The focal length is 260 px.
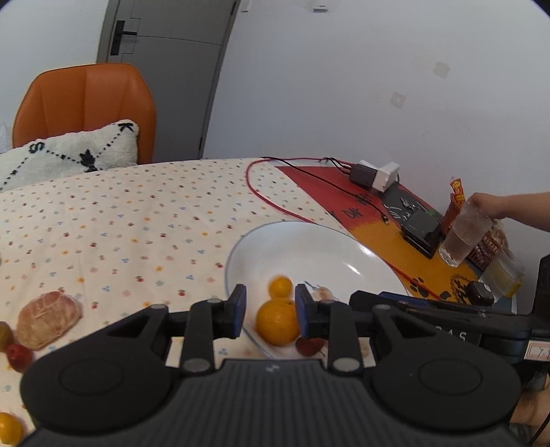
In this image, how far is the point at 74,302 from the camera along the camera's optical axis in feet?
0.565

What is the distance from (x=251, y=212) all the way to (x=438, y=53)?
31.99 inches

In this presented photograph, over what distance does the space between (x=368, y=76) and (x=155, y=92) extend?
1.349 meters

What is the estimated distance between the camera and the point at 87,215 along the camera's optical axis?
0.273 metres

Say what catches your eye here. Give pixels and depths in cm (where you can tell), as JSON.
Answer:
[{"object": "larger orange", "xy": [277, 322], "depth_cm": 19.3}, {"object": "peeled pomelo segment", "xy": [48, 320]}]

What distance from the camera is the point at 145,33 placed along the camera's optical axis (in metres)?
1.090

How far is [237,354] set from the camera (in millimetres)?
200

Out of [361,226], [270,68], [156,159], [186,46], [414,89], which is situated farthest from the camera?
[156,159]

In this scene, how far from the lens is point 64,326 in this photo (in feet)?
0.498

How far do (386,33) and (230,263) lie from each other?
0.984m

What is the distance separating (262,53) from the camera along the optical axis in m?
1.202

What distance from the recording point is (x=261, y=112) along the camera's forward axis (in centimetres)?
131.0

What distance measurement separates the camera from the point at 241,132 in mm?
1499

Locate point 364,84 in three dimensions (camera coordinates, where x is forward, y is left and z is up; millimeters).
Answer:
(811, -349, 550)

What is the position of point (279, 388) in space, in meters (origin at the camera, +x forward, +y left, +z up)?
(0.051, -0.002, -0.037)

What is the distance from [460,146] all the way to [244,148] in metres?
1.193

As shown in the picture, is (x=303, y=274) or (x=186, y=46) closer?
(x=303, y=274)

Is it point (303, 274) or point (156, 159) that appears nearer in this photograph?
point (303, 274)
